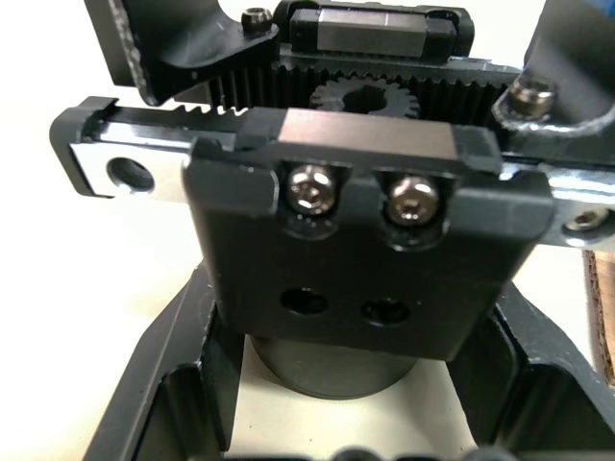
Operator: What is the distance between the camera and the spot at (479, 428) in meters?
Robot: Maybe 0.068 m.
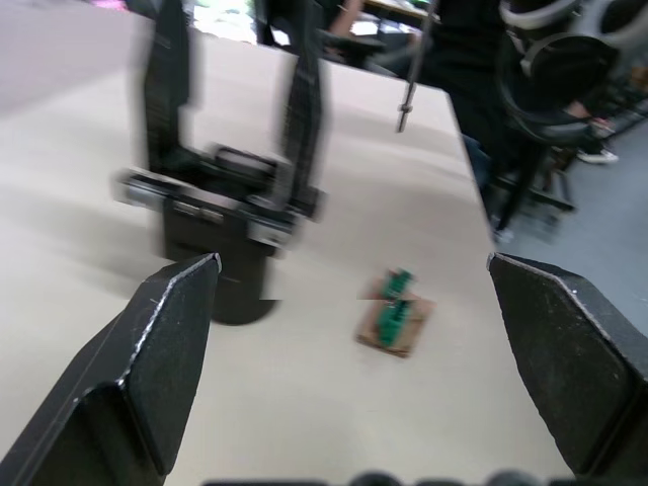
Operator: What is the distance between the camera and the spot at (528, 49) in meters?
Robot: Maybe 0.303 m.
